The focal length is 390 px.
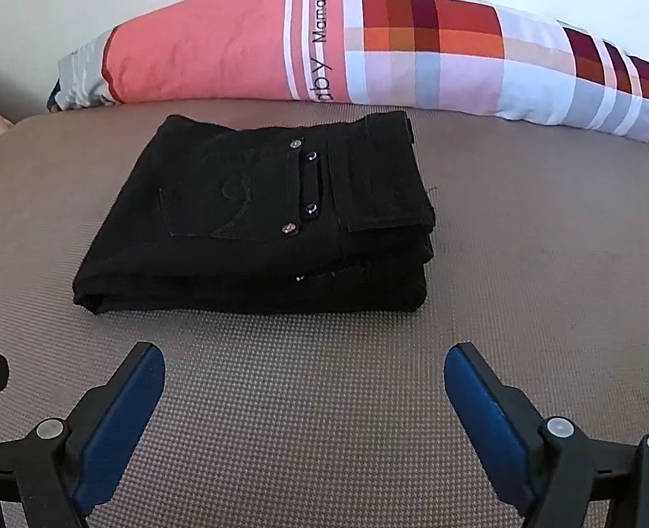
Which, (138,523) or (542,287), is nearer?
(138,523)

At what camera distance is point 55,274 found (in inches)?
11.37

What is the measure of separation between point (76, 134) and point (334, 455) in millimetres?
547

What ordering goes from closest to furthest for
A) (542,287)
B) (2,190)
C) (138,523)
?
(138,523) < (542,287) < (2,190)

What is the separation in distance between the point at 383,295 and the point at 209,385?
126mm

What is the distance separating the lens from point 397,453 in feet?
0.656

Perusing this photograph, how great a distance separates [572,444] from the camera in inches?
2.60

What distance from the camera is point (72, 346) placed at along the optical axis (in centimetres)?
24.1

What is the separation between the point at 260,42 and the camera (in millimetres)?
432

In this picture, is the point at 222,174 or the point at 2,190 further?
the point at 2,190

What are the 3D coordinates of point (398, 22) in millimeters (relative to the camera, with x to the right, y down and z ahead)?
(91, -283, 395)

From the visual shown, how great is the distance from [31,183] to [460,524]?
55.3cm

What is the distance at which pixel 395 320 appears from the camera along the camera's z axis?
26.2 cm

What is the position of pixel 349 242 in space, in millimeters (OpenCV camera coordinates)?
(15, -13, 242)

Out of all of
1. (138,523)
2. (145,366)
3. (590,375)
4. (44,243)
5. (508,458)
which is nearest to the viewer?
(508,458)

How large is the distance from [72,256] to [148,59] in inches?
13.01

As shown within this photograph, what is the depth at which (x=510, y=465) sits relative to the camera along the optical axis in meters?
0.071

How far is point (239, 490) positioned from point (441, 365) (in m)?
0.143

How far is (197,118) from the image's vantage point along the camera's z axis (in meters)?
0.474

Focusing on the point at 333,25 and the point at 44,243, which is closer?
the point at 44,243

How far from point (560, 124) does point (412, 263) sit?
40.1 cm

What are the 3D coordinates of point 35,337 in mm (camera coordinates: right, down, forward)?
(-224, 62, 244)

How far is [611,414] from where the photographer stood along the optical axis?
198mm
